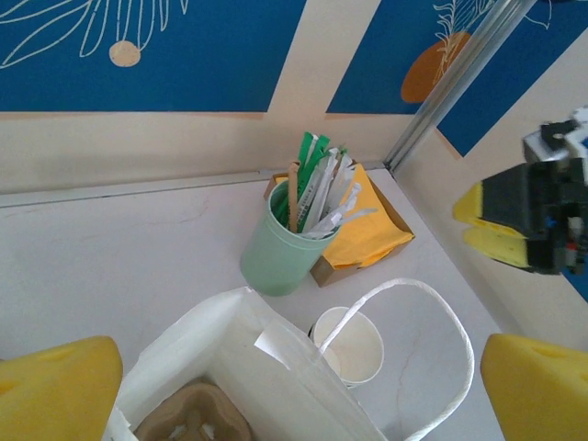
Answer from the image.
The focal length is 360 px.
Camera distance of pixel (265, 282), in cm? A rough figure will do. 53 cm.
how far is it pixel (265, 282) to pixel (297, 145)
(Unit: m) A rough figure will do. 0.32 m.
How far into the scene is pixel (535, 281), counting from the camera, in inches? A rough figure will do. 27 in.
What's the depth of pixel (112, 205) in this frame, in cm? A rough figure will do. 56 cm.
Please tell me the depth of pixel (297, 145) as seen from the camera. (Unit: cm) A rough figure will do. 73 cm.
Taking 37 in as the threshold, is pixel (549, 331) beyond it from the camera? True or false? False.
